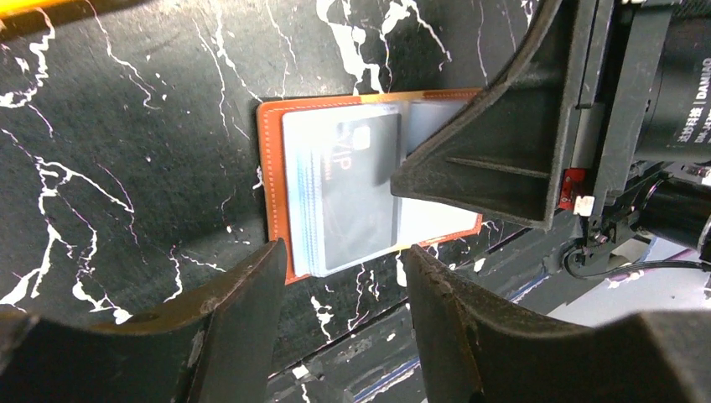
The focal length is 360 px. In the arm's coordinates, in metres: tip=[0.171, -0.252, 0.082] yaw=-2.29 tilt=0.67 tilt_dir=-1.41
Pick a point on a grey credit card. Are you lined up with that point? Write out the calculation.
Grey credit card: at (359, 164)
Where the gripper would land if lowered vertically: (298, 204)
Offset right in the picture: about 0.035 m
Offset up in the picture: about 0.020 m
Picture right, in the arm's axes = (cos(yaw), sin(yaw)) = (cos(-2.29), sin(-2.29)) = (-0.659, -0.752)
Picture up, in the arm's axes = (-sin(yaw), cos(yaw)) = (0.752, -0.659)
Move = offset right * picture right + offset up * picture up = 0.035 * (-0.659, -0.752) + 0.020 * (0.752, -0.659) = (-0.008, -0.040) m
New position = tip + move = (0.171, -0.252) + (-0.008, -0.040) = (0.163, -0.292) m
Distance to move = sqrt((-0.008)^2 + (-0.040)^2) = 0.041 m
Lined up (within 0.02 m)? 0.041 >= 0.02, so no
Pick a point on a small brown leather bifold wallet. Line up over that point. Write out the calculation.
Small brown leather bifold wallet: at (336, 140)
Where the gripper would land if lowered vertically: (298, 204)
Offset right in the picture: about 0.021 m
Offset up in the picture: about 0.034 m
Picture right, in the arm's axes = (cos(yaw), sin(yaw)) = (cos(-2.29), sin(-2.29)) = (-0.659, -0.752)
Picture up, in the arm's axes = (-sin(yaw), cos(yaw)) = (0.752, -0.659)
Move = offset right * picture right + offset up * picture up = 0.021 * (-0.659, -0.752) + 0.034 * (0.752, -0.659) = (0.012, -0.038) m
New position = tip + move = (0.171, -0.252) + (0.012, -0.038) = (0.183, -0.290) m
Distance to move = sqrt(0.012^2 + (-0.038)^2) = 0.040 m
Lined up already (within 0.02 m)? 0.040 >= 0.02, so no
